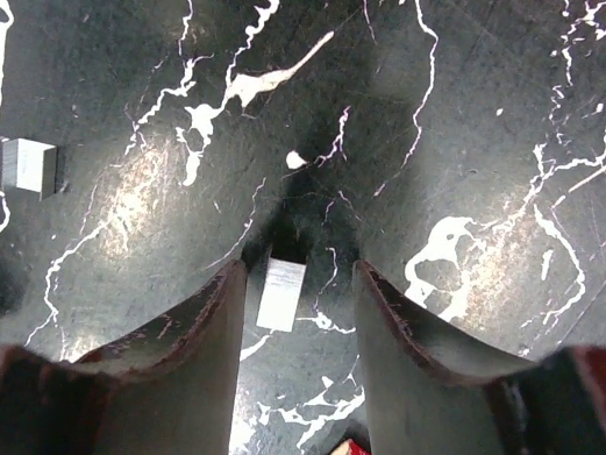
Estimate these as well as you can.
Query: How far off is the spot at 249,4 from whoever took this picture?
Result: About 0.128 meters
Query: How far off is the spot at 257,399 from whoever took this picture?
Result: About 0.174 meters
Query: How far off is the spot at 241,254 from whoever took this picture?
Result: About 0.154 meters
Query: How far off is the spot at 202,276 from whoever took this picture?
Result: About 0.157 meters
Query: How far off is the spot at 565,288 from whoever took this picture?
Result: About 0.155 meters
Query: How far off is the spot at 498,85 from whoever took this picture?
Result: About 0.134 meters
